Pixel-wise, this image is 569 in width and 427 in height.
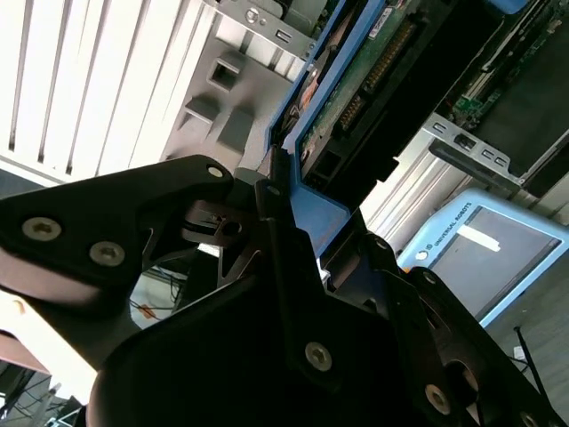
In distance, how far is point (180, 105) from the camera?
0.450 m

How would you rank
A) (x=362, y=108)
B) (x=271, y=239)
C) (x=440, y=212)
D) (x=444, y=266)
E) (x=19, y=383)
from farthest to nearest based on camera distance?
1. (x=19, y=383)
2. (x=444, y=266)
3. (x=440, y=212)
4. (x=362, y=108)
5. (x=271, y=239)

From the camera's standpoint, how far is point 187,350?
6.2cm

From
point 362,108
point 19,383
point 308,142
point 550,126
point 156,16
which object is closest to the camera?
point 362,108

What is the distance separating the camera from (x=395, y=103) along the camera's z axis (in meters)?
0.119

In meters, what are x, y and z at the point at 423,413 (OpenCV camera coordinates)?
(0.026, 0.038, 0.065)

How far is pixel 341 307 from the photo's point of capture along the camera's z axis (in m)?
0.088

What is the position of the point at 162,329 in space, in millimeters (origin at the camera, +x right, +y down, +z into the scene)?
(-22, 22, 64)

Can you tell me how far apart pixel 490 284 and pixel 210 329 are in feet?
2.055

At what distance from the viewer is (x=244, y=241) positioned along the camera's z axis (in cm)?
11.3

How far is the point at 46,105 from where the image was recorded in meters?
0.462

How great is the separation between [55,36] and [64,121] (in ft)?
0.350

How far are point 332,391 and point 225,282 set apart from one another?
50 mm

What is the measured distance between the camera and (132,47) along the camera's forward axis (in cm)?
42.3

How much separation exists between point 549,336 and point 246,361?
2.439 m

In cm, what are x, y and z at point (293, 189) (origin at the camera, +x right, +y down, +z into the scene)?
(0.4, -0.8, 13.1)

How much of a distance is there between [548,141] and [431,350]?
0.322 metres

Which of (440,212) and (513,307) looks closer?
(440,212)

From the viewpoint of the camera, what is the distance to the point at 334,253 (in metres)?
0.138

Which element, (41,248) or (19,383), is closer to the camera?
(41,248)

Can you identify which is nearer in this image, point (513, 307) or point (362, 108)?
point (362, 108)

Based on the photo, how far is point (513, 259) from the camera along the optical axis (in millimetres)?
548

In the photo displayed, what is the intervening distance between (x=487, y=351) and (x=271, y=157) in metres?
0.101
